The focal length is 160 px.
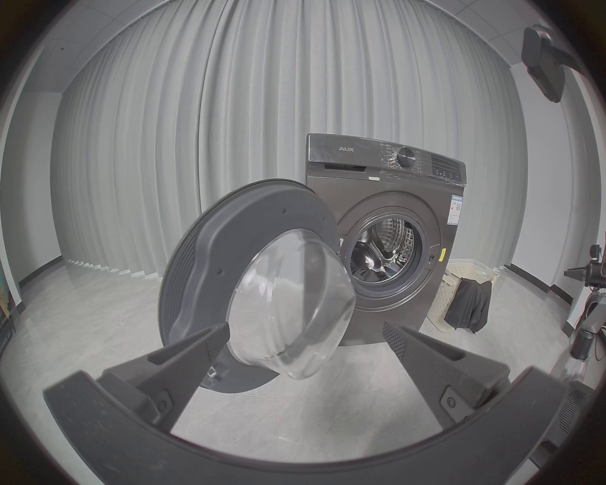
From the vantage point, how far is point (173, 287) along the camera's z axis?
0.520ft

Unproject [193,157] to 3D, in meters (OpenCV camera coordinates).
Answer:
(-0.679, -0.521, 0.831)

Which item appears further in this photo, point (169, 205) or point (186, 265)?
point (169, 205)

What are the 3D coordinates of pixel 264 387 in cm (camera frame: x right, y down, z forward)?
(-14.7, 56.4, 49.1)

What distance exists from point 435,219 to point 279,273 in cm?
58.2

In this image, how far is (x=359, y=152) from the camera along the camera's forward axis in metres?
0.419

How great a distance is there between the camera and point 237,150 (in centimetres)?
86.8

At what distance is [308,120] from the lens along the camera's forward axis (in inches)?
32.90

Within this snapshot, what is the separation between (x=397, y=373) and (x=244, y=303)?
75.5 cm

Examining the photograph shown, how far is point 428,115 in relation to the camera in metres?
0.811

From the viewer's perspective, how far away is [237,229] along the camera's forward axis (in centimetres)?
19.4

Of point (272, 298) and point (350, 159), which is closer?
point (272, 298)

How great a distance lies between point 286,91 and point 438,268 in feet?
3.984

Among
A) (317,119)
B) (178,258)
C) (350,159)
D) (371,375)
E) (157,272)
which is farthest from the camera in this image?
(157,272)

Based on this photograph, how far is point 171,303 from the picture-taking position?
15.7 centimetres

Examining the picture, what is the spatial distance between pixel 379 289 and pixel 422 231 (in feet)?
0.915

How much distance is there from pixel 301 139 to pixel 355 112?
38.9 centimetres

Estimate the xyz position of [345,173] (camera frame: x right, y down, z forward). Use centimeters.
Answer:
(12.3, -19.6, 44.4)

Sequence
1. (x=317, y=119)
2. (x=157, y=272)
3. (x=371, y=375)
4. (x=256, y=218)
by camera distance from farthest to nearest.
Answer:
(x=157, y=272), (x=317, y=119), (x=371, y=375), (x=256, y=218)

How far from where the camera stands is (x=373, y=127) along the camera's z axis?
854 mm

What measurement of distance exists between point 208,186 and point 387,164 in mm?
984

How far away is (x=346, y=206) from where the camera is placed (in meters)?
0.478

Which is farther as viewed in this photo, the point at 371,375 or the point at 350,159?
the point at 371,375
